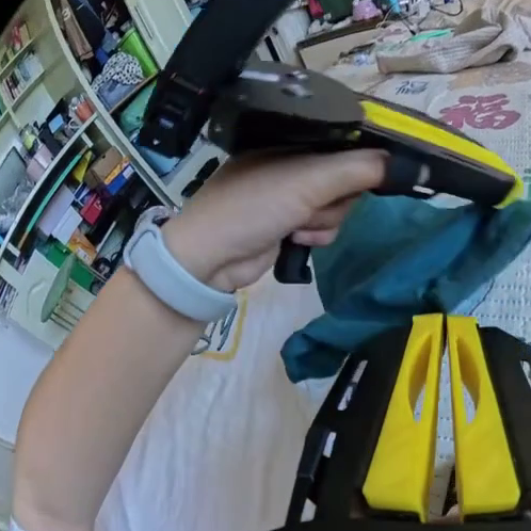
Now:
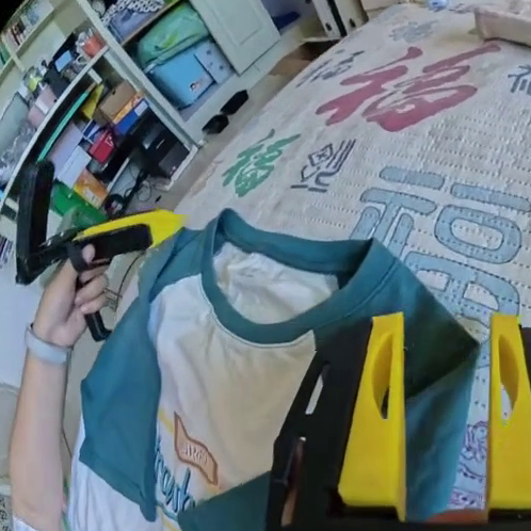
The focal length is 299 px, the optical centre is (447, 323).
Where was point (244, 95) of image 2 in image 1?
[216, 162]
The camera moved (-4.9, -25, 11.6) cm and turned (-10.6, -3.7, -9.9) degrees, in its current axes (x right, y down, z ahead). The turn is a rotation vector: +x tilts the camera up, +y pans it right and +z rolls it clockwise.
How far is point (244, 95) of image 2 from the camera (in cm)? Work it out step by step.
Match in image 1: (216, 162)
Lens distortion: too large to triangulate
Estimated depth ≈ 111.9 cm
